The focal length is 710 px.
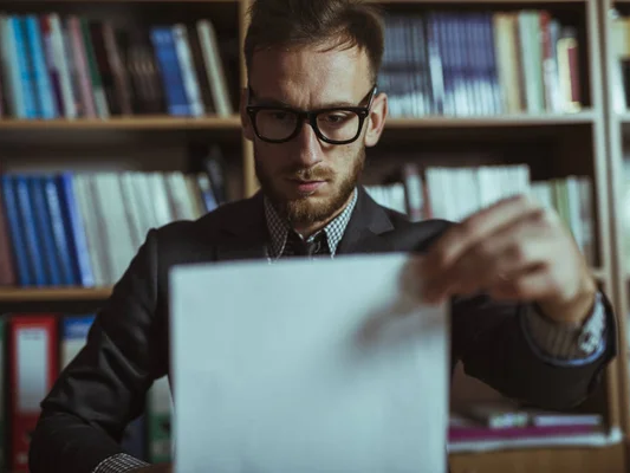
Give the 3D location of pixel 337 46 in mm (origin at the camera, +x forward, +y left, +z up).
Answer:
(1015, -32, 273)

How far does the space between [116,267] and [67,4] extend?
732 mm

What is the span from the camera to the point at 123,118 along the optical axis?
67.2 inches

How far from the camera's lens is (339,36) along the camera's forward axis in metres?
1.03

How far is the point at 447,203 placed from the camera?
5.82 feet

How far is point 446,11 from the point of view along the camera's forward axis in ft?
6.06

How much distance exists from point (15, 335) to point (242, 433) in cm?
129

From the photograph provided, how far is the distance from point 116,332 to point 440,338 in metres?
0.66

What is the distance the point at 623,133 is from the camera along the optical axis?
6.62 feet

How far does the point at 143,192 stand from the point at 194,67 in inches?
13.1

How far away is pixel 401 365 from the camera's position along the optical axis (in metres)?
0.54

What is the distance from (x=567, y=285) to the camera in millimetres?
596

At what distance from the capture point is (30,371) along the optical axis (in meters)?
1.65

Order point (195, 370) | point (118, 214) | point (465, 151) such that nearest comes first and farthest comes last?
point (195, 370) → point (118, 214) → point (465, 151)

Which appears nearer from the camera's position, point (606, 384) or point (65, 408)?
point (65, 408)

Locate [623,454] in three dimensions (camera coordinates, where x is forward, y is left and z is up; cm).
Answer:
(175, -77, -54)

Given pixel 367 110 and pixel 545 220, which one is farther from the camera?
pixel 367 110

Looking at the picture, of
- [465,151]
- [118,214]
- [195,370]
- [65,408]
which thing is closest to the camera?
[195,370]

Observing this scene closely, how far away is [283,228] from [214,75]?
0.77m

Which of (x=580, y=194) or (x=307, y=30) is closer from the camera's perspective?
(x=307, y=30)

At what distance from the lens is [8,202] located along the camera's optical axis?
169cm

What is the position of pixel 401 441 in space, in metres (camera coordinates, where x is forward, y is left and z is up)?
(0.54, -0.07, -0.16)

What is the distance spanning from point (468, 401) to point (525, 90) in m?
0.87
